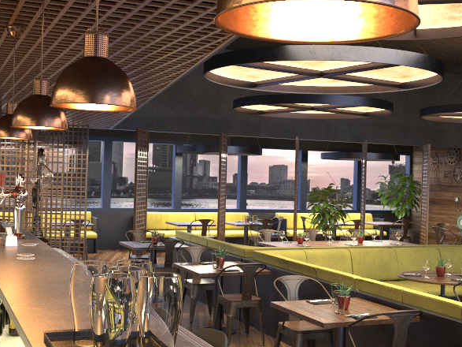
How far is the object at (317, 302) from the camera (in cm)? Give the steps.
Opposite edges: (306, 302), (332, 301)
Real size ≈ 22.7 cm
Apparent size = sqrt((332 - 306)^2 + (302 - 301)^2) = 26 px
Focal length ≈ 700 px
Depth = focal length * real size / apparent size = 700 * 22.7 / 26 = 611.2 cm
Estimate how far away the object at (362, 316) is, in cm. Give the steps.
Opposite edges: (346, 315), (378, 313)
Real size ≈ 25.3 cm
Apparent size = sqrt((378 - 346)^2 + (315 - 313)^2) = 32 px
Depth = focal length * real size / apparent size = 700 * 25.3 / 32 = 553.4 cm
